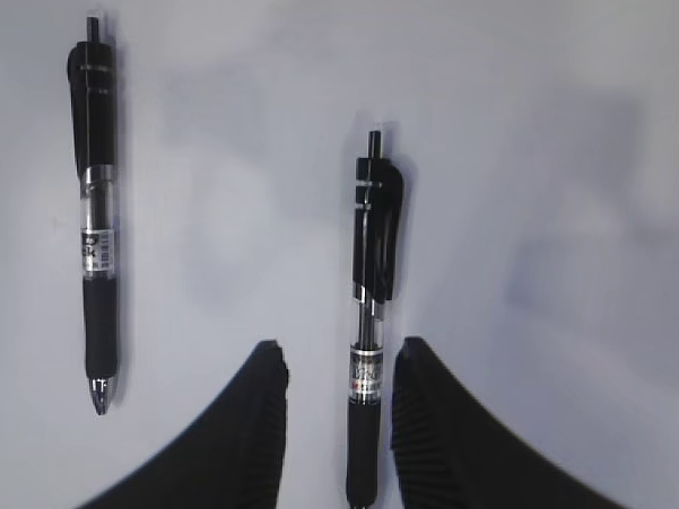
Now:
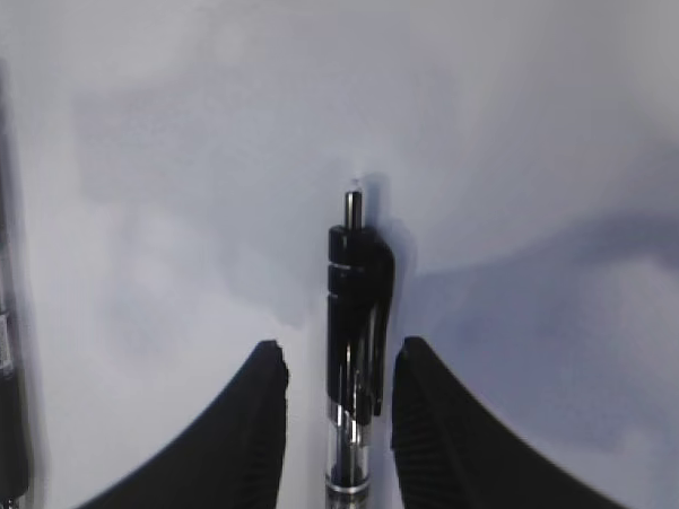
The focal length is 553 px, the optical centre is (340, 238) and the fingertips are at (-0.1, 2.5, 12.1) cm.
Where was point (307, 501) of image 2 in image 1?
[335, 372]
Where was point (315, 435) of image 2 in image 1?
[344, 316]
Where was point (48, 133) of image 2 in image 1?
[156, 95]
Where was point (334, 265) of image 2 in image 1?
[361, 184]
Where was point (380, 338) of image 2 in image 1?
[393, 238]
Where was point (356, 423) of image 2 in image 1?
[375, 301]
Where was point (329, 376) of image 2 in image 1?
[355, 266]
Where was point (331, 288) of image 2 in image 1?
[358, 201]
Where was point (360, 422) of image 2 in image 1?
[378, 301]
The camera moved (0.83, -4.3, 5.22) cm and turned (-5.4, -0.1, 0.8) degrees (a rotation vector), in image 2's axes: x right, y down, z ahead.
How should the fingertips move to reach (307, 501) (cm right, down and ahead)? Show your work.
Match in image 1: (335, 372)
Lens distortion: small
Without the rotation = (335, 372) rotated by (5.4, 0.1, -0.8) degrees = (338, 318)
Shift in y = 318 - 501 = -183 px
Pixels from centre = 318 - 238 = 80 px
Depth = (focal length * move down - pixels from centre * move ahead) / shift = (553 * (-4.3) - 80 * 5.22) / (-183) = (-2377.9 - 417.6) / (-183) = -2795.5 / (-183) = 15.3 cm
Right of the camera = (x - centre x) * depth / focal length = (307 - 340) * 15.3 / 553 = -0.9 cm
Down from the camera = (y - centre y) * depth / focal length = (501 - 238) * 15.3 / 553 = 7.3 cm
Offset = (right, down, depth) - fingertips = (-0.9, 7.3, 15.3) - (-0.1, 2.5, 12.1) = (-0.8, 4.8, 3.2) cm
Between the fingers? no
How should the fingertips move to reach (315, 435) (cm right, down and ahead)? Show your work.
Match in image 1: (344, 316)
Lens distortion: small
Without the rotation = (344, 316) rotated by (5.4, 0.1, -0.8) degrees = (346, 263)
Shift in y = 263 - 435 = -172 px
Pixels from centre = 263 - 238 = 25 px
Depth = (focal length * move down - pixels from centre * move ahead) / shift = (553 * (-4.3) - 25 * 5.22) / (-172) = (-2377.9 - 130.5) / (-172) = -2508.4 / (-172) = 14.6 cm
Right of the camera = (x - centre x) * depth / focal length = (315 - 340) * 14.6 / 553 = -0.7 cm
Down from the camera = (y - centre y) * depth / focal length = (435 - 238) * 14.6 / 553 = 5.2 cm
Offset = (right, down, depth) - fingertips = (-0.7, 5.2, 14.6) - (-0.1, 2.5, 12.1) = (-0.6, 2.7, 2.5) cm
Between the fingers? no
